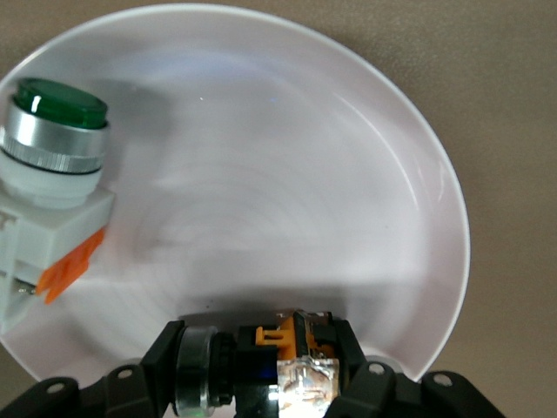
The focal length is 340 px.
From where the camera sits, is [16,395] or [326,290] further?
[16,395]

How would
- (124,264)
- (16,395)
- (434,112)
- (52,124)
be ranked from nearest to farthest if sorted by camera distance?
1. (52,124)
2. (434,112)
3. (124,264)
4. (16,395)

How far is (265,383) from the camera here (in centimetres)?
12.4

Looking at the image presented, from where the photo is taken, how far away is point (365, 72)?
101 millimetres

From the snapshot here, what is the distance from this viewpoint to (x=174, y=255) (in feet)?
0.46

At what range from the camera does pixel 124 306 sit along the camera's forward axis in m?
0.15

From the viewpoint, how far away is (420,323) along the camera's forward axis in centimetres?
13.7

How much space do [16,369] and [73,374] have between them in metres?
0.04

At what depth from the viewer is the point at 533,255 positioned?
0.14 meters

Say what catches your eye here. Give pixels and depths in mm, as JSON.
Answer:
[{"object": "green-capped white push-button", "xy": [52, 156], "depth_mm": 97}, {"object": "little black orange switch", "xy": [282, 344], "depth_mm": 132}]

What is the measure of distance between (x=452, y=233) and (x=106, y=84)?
128 mm

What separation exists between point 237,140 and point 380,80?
52mm

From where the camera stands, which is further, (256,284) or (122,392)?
(256,284)

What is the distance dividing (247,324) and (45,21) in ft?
0.45

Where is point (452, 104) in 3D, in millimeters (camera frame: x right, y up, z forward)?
(60, 37, 117)

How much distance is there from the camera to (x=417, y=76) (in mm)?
114

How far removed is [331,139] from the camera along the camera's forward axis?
0.12 metres

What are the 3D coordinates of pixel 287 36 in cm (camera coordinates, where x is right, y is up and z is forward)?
(0.2, 5.1, 9.9)
